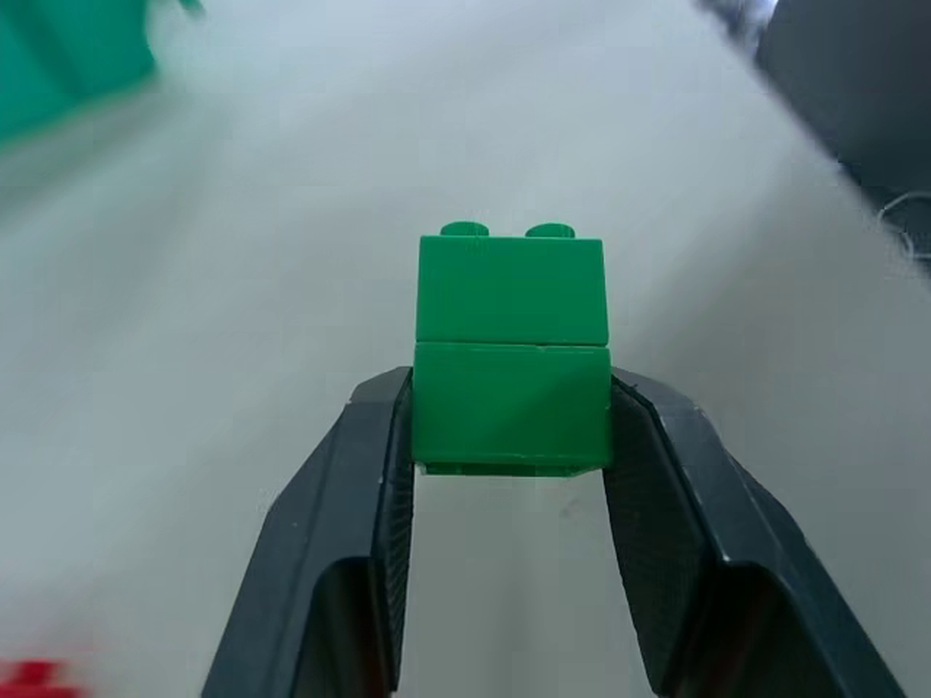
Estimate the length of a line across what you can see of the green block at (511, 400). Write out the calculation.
Real size: about 2.1 cm
Opposite edges: (510, 474), (513, 345)
Apparent size = sqrt((513 - 510)^2 + (474 - 345)^2) = 129 px
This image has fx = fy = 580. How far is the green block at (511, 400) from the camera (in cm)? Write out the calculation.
Depth = focal length * real size / apparent size = 580 * 2.1 / 129 = 9.4 cm
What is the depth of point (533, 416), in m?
0.090
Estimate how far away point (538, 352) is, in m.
0.093
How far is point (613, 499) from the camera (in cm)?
8.7
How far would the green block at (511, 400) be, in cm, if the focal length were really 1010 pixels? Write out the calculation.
Depth = focal length * real size / apparent size = 1010 * 2.1 / 129 = 16.4 cm
